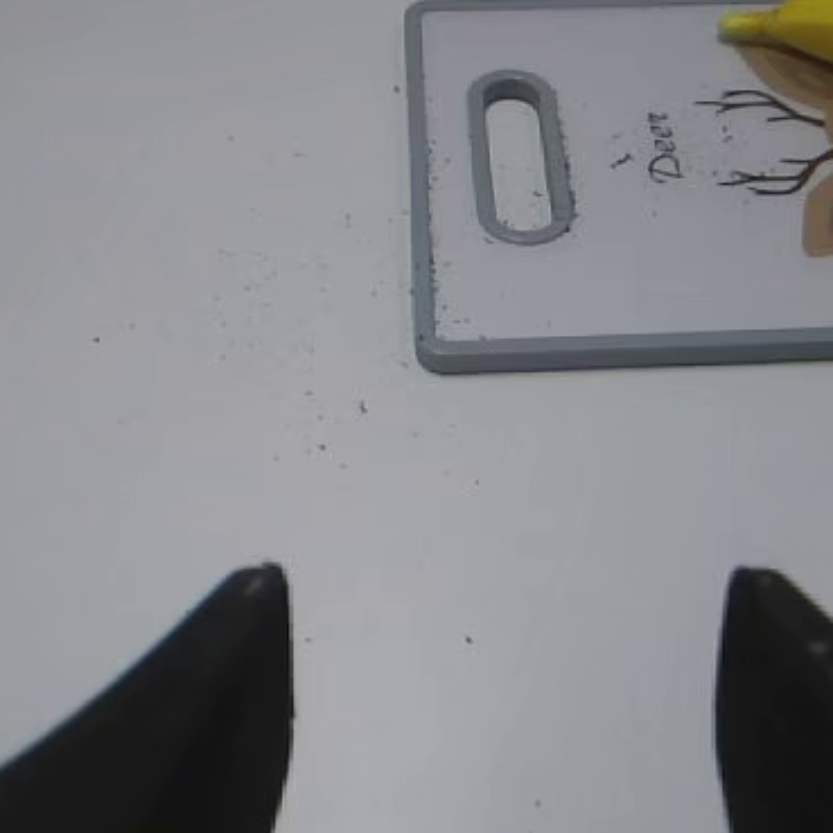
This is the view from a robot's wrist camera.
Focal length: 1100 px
Q: Robot self-check: advance 40 centimetres in gripper direction; still short of the board seen at (658, 310)?
Options: No | Yes
A: No
Q: What lateral offset do the fingertips have to make up to be aligned with the board seen at (658, 310)?
Options: right 6.5 centimetres | left 6.5 centimetres
A: right 6.5 centimetres
